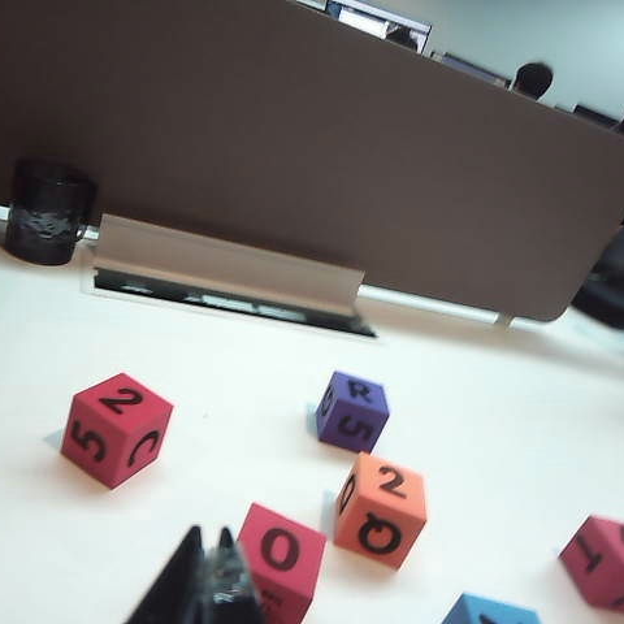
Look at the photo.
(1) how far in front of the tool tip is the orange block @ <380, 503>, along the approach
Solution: 23.0 centimeters.
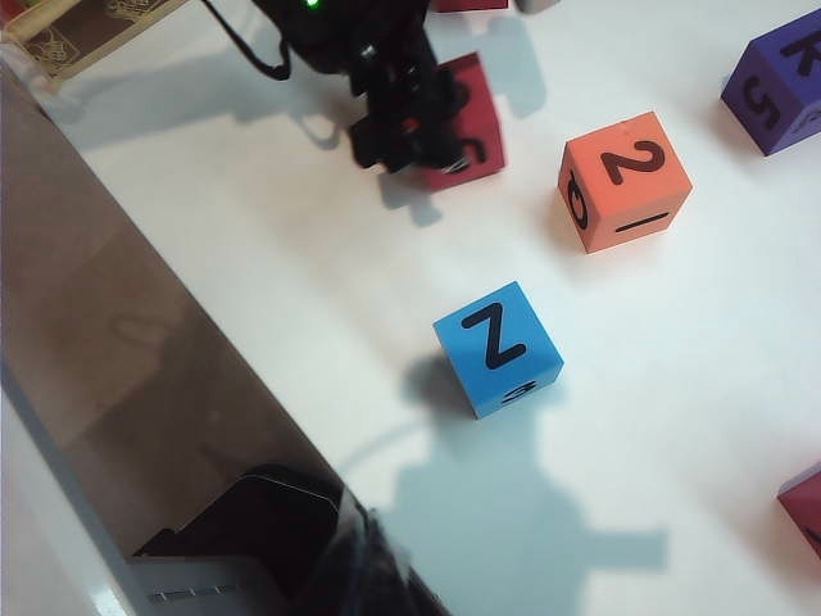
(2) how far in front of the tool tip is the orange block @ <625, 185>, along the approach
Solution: 23.9 centimeters.
